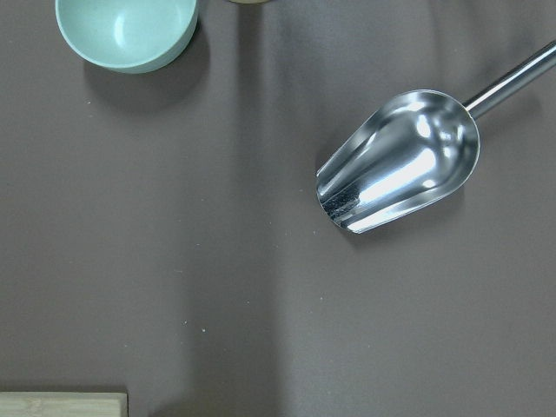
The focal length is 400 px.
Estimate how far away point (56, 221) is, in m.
0.408
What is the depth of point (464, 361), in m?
0.363
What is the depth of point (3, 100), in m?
0.426
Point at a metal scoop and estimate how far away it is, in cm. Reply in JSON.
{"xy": [413, 152], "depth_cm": 36.7}
